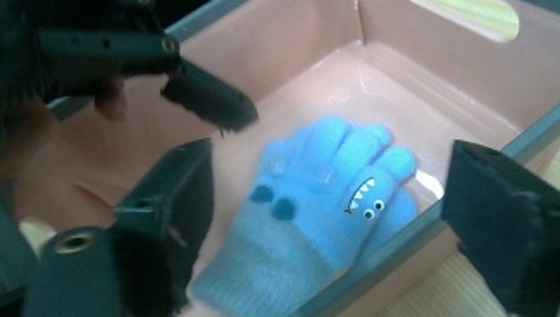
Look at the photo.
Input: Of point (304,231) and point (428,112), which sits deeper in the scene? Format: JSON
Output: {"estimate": "point (428,112)"}
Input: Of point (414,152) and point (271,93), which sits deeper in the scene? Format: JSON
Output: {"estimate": "point (271,93)"}
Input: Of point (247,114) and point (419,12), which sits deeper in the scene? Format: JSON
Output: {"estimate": "point (419,12)"}
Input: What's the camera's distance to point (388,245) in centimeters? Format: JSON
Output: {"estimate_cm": 11.6}
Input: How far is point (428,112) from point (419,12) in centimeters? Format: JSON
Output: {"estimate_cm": 6.4}
